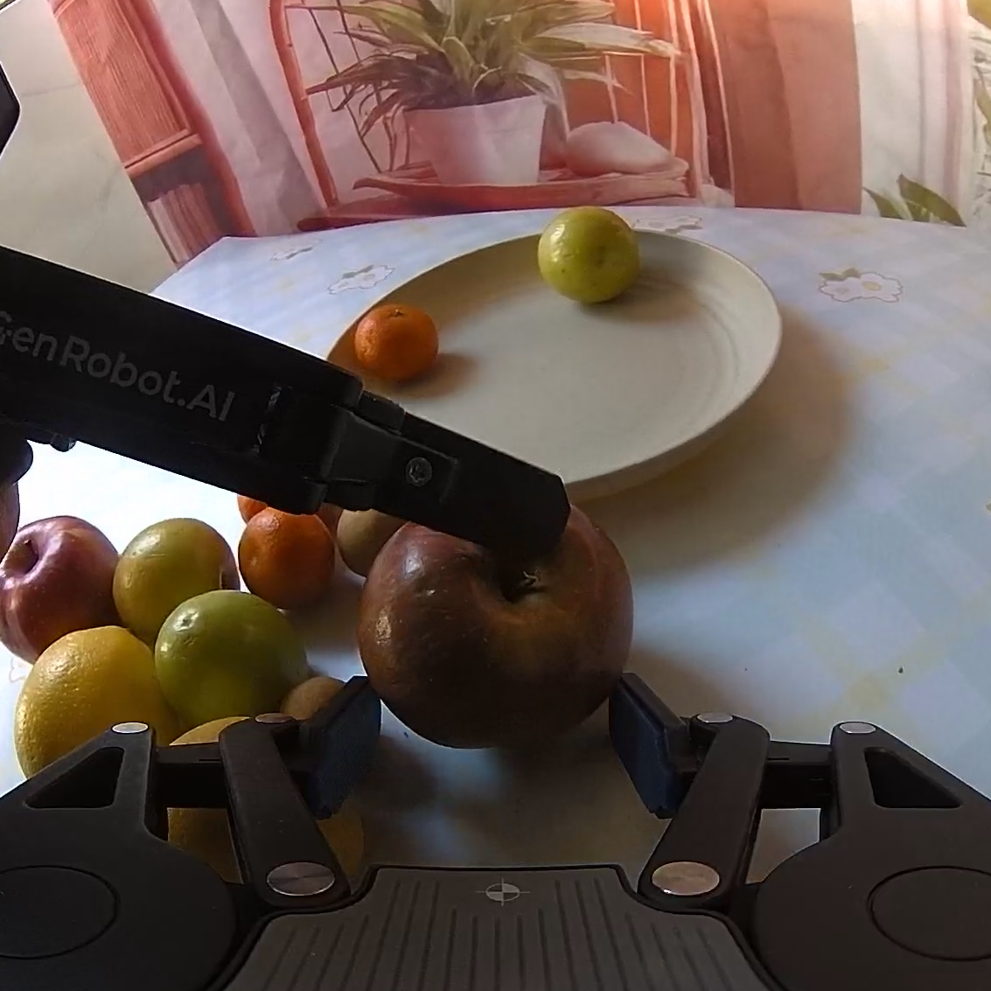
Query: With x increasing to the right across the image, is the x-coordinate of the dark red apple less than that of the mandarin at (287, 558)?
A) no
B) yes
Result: A)
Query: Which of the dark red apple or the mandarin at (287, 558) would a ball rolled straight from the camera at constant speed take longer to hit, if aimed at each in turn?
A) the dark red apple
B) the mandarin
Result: B)
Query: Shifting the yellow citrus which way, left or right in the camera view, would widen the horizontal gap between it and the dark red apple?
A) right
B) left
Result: B)
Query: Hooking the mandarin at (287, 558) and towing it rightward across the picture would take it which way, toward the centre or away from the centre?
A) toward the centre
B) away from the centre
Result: A)
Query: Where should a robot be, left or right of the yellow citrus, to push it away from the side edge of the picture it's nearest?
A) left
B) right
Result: A)
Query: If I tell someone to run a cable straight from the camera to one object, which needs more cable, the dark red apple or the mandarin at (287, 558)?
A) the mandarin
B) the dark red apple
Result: A)
